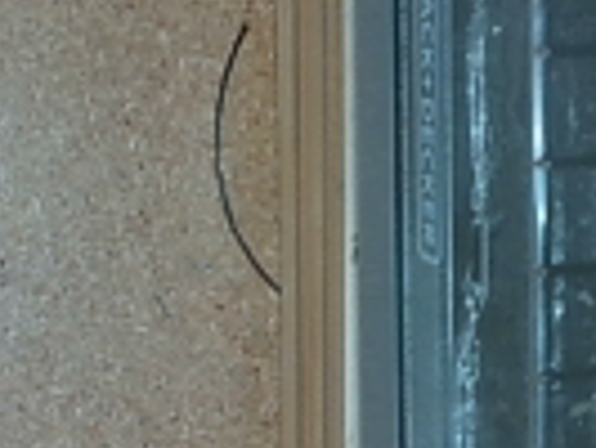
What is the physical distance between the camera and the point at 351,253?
288 millimetres

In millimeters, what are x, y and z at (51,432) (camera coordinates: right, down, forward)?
(-62, 53, 349)

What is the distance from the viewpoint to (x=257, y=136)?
0.347 meters

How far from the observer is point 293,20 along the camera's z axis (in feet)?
1.064

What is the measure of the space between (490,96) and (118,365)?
13.4 centimetres

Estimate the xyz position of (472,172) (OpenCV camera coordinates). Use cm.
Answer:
(3.4, -1.0, 26.5)

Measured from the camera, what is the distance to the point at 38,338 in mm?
343

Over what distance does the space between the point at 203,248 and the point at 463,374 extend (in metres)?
0.099

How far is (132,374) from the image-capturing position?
35.1 centimetres

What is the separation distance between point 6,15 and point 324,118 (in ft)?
0.274

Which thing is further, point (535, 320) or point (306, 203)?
point (306, 203)

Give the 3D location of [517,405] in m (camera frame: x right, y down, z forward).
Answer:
(0.044, 0.036, 0.278)

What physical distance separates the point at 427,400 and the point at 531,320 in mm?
26

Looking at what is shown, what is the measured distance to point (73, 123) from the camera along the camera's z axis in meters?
0.335

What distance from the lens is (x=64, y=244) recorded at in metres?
0.340

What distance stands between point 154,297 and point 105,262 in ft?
0.052

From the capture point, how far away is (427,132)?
0.873ft

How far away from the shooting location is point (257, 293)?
14.02 inches

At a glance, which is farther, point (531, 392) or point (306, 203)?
point (306, 203)

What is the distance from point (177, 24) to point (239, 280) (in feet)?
0.222
